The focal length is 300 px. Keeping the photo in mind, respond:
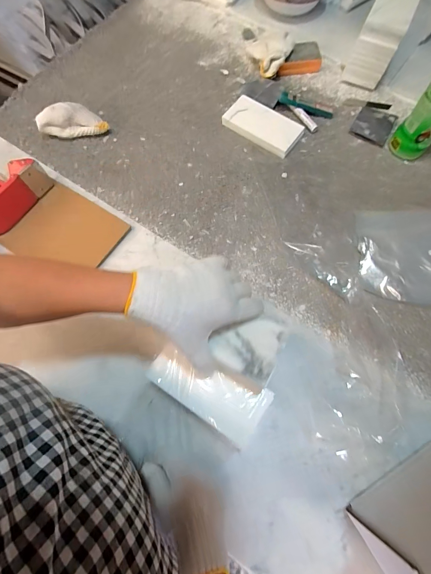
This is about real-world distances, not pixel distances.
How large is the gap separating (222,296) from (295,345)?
0.193m

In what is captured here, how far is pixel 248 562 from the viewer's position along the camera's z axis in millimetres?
370

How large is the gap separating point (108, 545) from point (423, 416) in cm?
44.2

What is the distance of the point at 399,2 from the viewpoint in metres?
0.568

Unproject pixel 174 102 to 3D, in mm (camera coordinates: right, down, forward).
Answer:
(-85, -385, 632)

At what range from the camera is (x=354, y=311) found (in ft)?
1.609

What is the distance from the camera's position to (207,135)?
0.611 metres

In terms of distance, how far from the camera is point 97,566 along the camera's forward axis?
163mm

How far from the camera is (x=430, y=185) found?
58.0 cm

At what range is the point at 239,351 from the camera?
0.349 metres

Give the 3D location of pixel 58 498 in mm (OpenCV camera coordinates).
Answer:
(-90, 121, 174)

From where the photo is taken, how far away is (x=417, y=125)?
531mm

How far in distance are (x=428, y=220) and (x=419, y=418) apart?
0.344 metres

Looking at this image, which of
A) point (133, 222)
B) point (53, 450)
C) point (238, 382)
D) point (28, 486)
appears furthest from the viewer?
point (133, 222)

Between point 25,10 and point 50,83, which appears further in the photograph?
point 25,10

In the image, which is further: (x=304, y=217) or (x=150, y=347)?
(x=304, y=217)

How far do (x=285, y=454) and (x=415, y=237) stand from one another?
42.4 centimetres

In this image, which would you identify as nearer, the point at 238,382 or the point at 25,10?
the point at 238,382

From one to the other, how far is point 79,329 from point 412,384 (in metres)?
0.510

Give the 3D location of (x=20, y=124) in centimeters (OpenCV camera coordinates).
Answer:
(-40.9, -34.2, 63.8)

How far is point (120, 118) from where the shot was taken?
620mm

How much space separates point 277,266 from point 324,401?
0.223 m

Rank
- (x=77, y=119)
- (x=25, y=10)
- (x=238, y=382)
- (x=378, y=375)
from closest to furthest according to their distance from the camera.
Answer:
(x=238, y=382) → (x=378, y=375) → (x=77, y=119) → (x=25, y=10)
